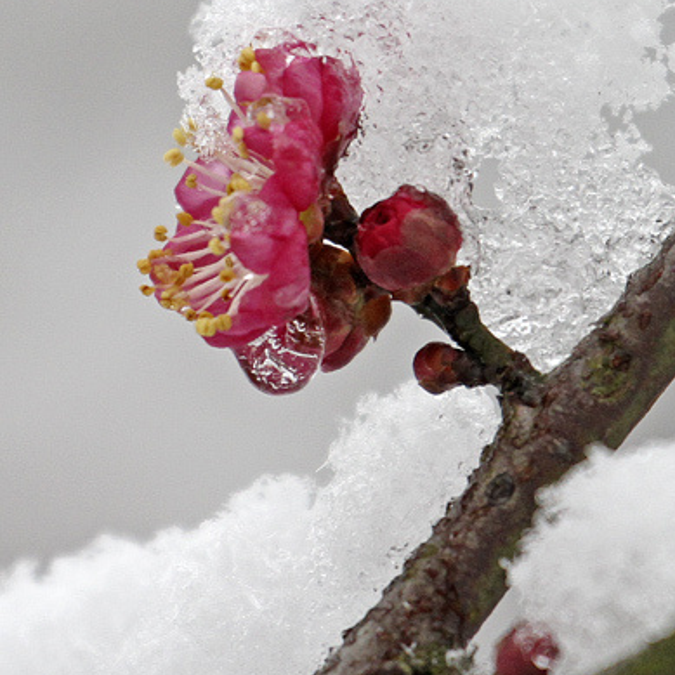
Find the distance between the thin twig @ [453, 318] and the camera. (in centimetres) 14.1
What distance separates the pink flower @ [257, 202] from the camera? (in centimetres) 13.3
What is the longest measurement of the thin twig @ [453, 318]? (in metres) 0.020
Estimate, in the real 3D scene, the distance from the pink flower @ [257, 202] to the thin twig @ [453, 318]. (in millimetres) 18
